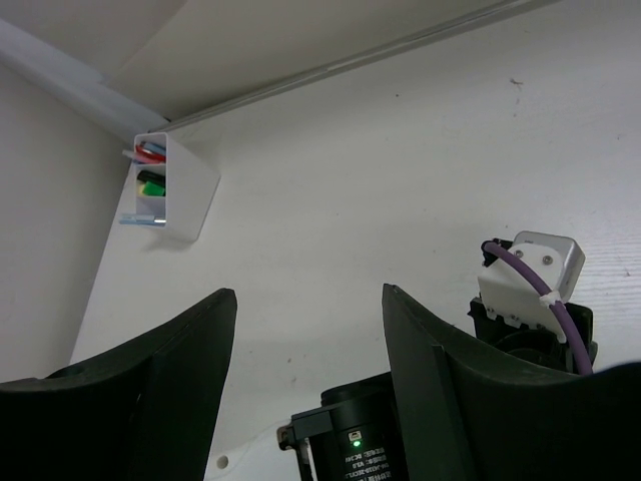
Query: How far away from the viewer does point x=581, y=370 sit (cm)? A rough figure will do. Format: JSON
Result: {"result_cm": 22}
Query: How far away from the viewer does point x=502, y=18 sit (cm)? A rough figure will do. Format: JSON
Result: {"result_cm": 56}
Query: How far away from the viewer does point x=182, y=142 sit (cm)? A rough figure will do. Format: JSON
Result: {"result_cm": 86}
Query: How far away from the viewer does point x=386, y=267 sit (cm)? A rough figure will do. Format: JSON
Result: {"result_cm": 51}
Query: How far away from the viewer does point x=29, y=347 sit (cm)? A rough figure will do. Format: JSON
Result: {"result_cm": 77}
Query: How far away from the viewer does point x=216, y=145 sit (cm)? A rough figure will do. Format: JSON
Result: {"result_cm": 79}
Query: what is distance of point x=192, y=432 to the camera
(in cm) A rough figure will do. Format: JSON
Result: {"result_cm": 10}
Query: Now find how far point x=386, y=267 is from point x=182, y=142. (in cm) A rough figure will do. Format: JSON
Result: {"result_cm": 58}
